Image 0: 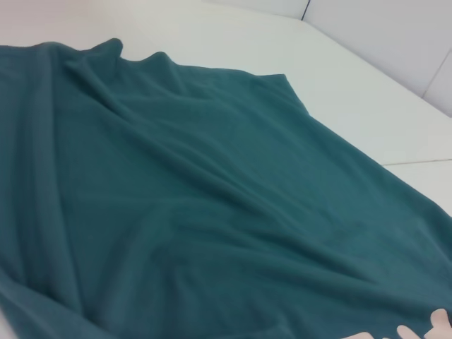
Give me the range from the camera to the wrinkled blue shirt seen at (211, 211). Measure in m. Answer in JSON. {"estimate_m": 0.353}
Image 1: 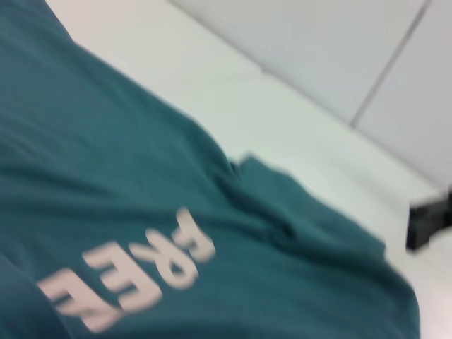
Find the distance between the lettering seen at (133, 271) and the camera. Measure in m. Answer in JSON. {"estimate_m": 0.311}
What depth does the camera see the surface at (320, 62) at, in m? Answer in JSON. {"estimate_m": 0.794}
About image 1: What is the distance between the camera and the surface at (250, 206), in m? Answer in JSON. {"estimate_m": 0.411}
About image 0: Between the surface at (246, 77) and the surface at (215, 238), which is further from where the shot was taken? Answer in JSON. {"estimate": "surface at (246, 77)"}
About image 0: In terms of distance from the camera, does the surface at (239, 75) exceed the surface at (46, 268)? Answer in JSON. {"estimate": true}
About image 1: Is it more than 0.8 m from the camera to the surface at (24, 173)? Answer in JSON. {"estimate": false}
